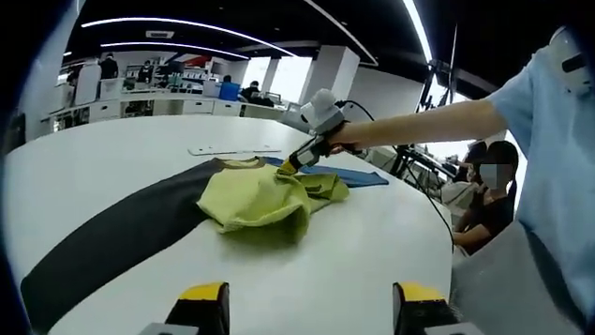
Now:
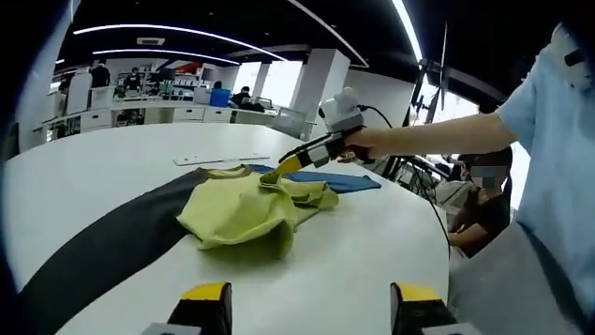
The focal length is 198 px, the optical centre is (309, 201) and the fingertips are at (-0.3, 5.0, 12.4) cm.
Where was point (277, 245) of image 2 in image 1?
[292, 230]
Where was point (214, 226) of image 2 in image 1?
[234, 210]
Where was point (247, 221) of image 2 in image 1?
[266, 206]
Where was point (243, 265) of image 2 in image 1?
[260, 247]
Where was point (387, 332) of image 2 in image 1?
[389, 330]
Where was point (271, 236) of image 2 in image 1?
[287, 222]
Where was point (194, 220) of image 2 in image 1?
[214, 206]
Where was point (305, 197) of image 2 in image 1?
[318, 188]
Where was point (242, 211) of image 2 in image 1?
[260, 197]
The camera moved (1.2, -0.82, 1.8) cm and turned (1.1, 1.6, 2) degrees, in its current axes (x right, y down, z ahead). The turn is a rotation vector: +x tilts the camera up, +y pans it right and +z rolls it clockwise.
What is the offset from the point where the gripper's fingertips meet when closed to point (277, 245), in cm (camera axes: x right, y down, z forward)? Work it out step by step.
Same point in image 1: (292, 230)
Lens distortion: too large to triangulate
Estimated depth: about 24.7 cm
Right of the camera = (x - centre x) * depth / focal length = (277 - 309) * 24.7 / 198 = -4.0 cm
Down from the camera = (y - centre y) * depth / focal length = (245 - 201) * 24.7 / 198 = 5.5 cm
Offset = (right, down, depth) - fingertips = (-4.0, 5.5, 24.7) - (-0.3, 5.0, 12.4) = (-3.7, 0.5, 12.3) cm
Is that point where the fingertips would close? no
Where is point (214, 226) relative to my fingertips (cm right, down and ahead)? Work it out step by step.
Same point in image 1: (234, 210)
Lens distortion: too large to triangulate
Estimated depth: about 22.0 cm
Right of the camera: about -11.6 cm
Down from the camera: about 3.1 cm
Offset = (right, down, depth) - fingertips = (-11.6, 3.1, 22.0) - (-0.3, 5.0, 12.4) = (-11.3, -1.9, 9.6) cm
Is that point where the fingertips would close? no
